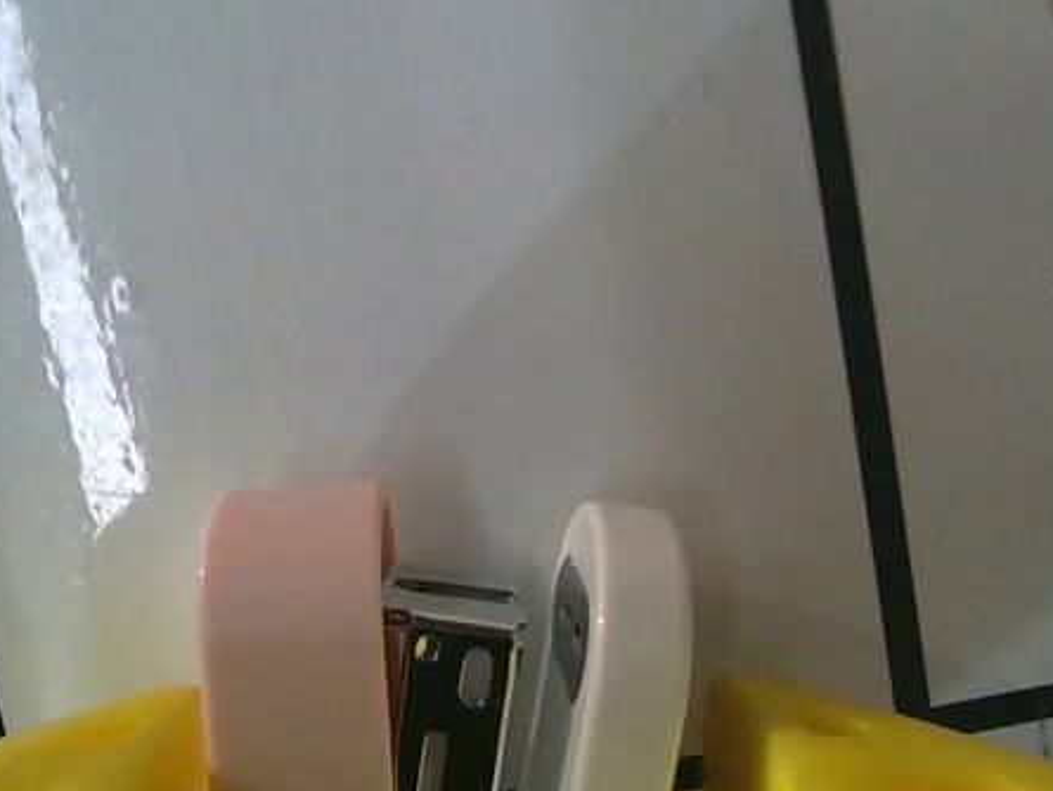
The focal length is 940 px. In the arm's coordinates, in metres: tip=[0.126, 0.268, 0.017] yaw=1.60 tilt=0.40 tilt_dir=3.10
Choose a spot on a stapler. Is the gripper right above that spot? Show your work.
Stapler: at (301, 709)
Where the gripper would land: (457, 731)
Offset right in the picture ≈ -0.013 m
Offset up in the picture ≈ 0.012 m
Picture right, in the arm's axes = (cos(yaw), sin(yaw)) = (cos(1.60), sin(1.60)) = (-0.029, 1.000)
Picture up, in the arm's axes = (-sin(yaw), cos(yaw)) = (-1.000, -0.029)
Move = offset right · picture right + offset up · picture up = -0.013 · (-0.029, 1.000) + 0.012 · (-1.000, -0.029) = (-0.012, -0.013) m
New position = tip + move = (0.126, 0.268) + (-0.012, -0.013) = (0.114, 0.255) m
Distance to move = √((-0.012)² + (-0.013)²) = 0.018 m
Lined up (within 0.02 m)? 0.018 < 0.02, so yes
